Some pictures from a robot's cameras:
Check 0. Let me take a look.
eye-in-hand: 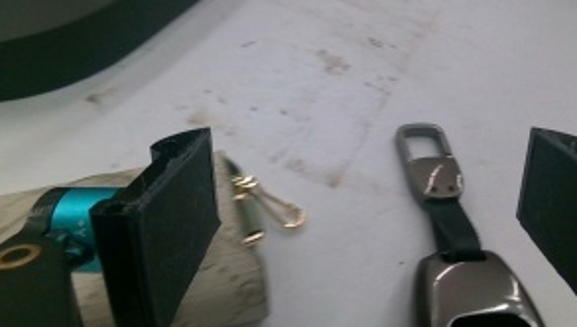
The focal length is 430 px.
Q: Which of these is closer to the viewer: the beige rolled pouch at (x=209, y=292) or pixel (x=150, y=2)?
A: the beige rolled pouch at (x=209, y=292)
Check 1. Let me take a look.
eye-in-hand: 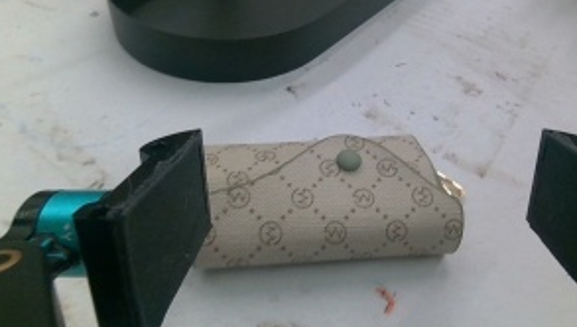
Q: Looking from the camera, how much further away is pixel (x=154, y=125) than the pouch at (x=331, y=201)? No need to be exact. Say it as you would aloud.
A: sixty-seven millimetres
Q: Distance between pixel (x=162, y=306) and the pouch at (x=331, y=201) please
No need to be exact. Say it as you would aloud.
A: ninety-six millimetres
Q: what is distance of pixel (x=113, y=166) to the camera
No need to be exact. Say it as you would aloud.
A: two hundred thirteen millimetres
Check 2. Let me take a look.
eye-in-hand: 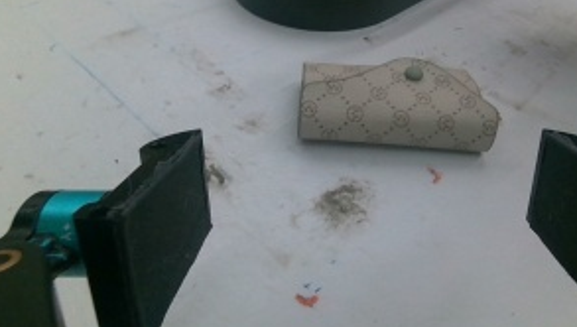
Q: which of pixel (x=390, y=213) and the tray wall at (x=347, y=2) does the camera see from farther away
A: the tray wall at (x=347, y=2)
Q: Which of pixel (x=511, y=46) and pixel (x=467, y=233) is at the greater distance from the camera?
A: pixel (x=511, y=46)
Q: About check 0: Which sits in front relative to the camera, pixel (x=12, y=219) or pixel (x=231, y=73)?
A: pixel (x=12, y=219)
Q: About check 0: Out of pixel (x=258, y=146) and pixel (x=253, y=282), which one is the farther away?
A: pixel (x=258, y=146)
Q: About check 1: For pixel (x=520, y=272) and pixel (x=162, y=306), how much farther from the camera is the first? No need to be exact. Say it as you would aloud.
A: ninety-eight millimetres
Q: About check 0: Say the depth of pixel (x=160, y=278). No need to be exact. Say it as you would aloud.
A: seventy-six millimetres
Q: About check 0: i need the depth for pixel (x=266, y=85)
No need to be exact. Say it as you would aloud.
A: two hundred fourteen millimetres
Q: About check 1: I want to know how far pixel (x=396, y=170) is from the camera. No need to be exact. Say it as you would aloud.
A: one hundred seventy-six millimetres
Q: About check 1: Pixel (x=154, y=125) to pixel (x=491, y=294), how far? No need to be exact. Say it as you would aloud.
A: one hundred eighty-three millimetres
